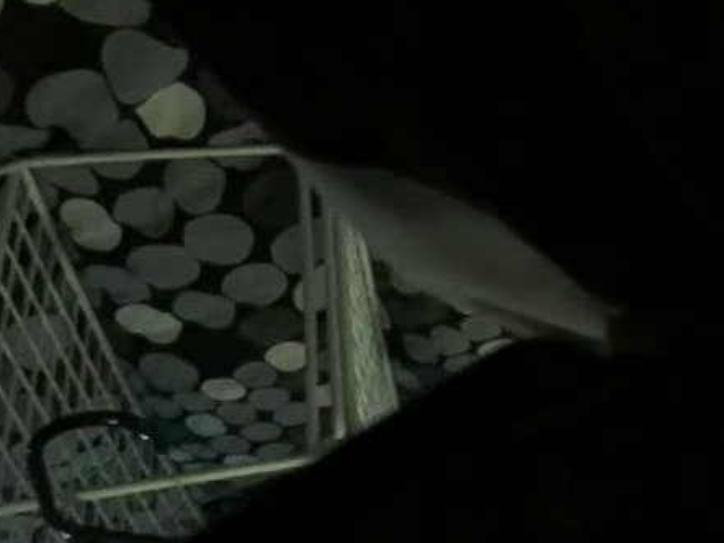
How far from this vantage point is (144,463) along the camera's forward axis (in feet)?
3.145

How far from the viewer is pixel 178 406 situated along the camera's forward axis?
0.930 m

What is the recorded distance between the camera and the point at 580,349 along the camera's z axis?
12.4cm

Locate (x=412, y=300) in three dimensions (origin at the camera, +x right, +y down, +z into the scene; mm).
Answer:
(37, 19, 853)

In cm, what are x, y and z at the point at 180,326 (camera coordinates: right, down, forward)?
(-12.3, 3.6, 85.6)

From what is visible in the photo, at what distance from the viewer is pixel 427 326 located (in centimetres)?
87.5

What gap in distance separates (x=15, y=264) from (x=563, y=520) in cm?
68.9

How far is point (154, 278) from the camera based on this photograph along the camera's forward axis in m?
0.819

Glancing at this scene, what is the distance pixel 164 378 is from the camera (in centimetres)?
90.2

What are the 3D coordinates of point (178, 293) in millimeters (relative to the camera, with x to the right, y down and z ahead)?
(-120, 13, 829)

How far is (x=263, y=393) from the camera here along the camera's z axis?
921 millimetres

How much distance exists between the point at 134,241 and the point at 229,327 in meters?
0.106

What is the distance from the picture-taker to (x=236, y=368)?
0.899 m

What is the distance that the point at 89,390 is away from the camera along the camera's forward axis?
0.871 m
